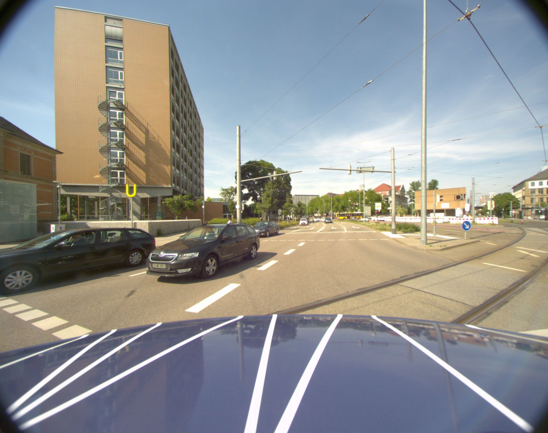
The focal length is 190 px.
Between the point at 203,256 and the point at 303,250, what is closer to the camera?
the point at 203,256

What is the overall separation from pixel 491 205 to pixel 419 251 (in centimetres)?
3432

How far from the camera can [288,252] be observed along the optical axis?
1051 cm

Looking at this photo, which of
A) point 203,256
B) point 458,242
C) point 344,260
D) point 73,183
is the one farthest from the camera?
point 73,183

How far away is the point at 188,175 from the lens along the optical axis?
166 ft

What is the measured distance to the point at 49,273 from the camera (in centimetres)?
481

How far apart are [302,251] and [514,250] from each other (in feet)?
35.4

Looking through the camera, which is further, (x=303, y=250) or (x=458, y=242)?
(x=458, y=242)

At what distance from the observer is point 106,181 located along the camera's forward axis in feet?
113

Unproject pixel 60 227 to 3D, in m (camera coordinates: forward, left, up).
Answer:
(12.92, 14.39, -0.59)

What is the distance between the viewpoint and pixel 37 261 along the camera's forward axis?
15.4 feet

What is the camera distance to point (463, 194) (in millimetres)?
42570

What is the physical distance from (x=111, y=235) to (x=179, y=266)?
3.66 m

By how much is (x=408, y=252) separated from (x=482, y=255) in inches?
111

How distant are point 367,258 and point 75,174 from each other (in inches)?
1854

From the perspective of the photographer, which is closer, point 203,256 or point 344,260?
point 203,256

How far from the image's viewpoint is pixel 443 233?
66.6 ft

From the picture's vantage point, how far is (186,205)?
3604cm

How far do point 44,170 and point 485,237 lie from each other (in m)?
48.4

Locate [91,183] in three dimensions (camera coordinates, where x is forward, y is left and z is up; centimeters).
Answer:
(3401, 3241, 616)

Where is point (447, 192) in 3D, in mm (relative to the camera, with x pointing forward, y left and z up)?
(44361, -39850, 6127)

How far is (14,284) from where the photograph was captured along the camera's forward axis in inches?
172

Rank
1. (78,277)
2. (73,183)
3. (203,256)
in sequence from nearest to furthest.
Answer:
1. (203,256)
2. (78,277)
3. (73,183)
